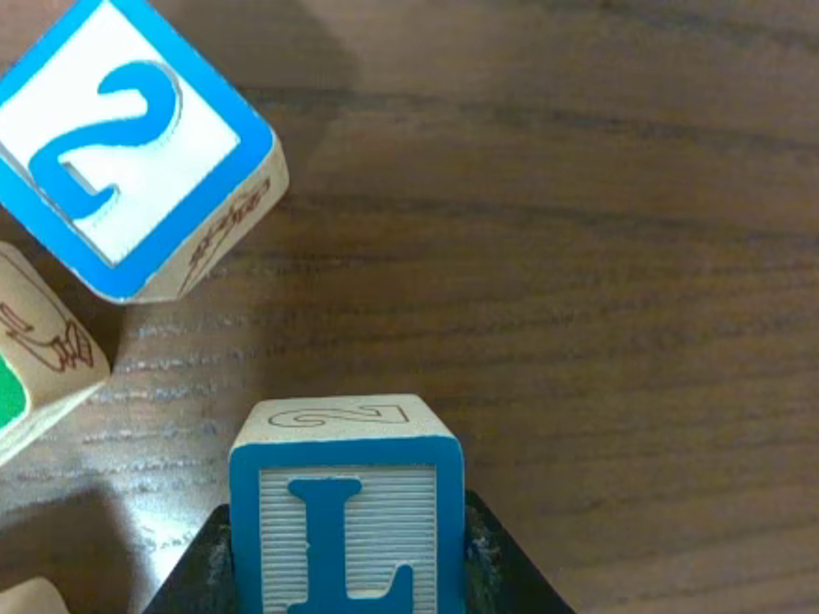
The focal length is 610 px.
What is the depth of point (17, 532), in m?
0.108
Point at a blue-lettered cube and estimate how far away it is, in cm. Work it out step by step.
Position in the image: (118, 146)
Edges: (39, 240), (211, 67)
Size in the image = sqrt((211 - 39)**2 + (240 - 67)**2) = 244 px
Physical size ~ 3.0 cm
Depth = focal length * physical size / size in the image = 610 * 3.0 / 244 = 7.5 cm
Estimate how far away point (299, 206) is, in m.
0.106
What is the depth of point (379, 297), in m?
0.107
